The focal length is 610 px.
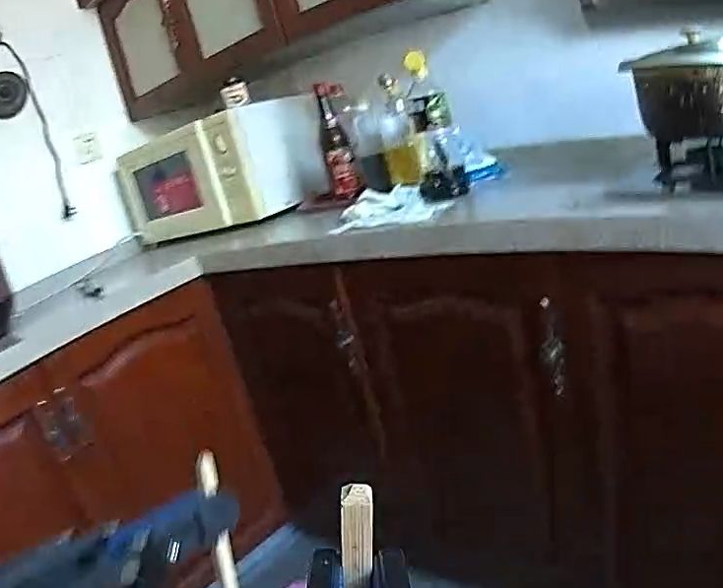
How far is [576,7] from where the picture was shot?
3.754 feet

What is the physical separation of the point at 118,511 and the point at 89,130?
43.97 inches

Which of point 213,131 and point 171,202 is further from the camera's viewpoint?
point 171,202

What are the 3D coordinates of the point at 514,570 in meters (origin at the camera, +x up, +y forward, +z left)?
(-0.530, 1.074, -0.307)

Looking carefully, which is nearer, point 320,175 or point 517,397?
point 517,397

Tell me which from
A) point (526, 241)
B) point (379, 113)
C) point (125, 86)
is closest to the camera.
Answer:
point (526, 241)

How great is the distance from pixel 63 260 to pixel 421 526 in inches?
46.89

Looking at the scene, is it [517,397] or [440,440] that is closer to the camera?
[517,397]

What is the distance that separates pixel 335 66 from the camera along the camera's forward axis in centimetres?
158.5

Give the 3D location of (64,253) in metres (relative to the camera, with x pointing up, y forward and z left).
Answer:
(0.143, 1.572, 0.827)

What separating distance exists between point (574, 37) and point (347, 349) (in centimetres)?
82.5

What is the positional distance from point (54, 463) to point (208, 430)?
37.4 cm

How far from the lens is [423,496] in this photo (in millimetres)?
1154

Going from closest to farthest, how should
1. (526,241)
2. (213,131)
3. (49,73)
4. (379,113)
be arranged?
(526,241), (379,113), (213,131), (49,73)

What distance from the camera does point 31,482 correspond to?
99.0 cm

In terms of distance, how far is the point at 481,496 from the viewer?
1057 millimetres

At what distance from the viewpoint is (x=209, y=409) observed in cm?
131.1

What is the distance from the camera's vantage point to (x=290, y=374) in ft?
4.159

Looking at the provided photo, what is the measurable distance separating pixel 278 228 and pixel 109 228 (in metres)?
0.710

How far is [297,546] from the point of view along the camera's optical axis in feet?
4.787

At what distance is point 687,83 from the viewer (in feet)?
2.443

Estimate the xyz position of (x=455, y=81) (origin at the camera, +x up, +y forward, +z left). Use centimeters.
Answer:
(51.8, 139.3, -22.3)

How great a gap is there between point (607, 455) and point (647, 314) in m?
0.248
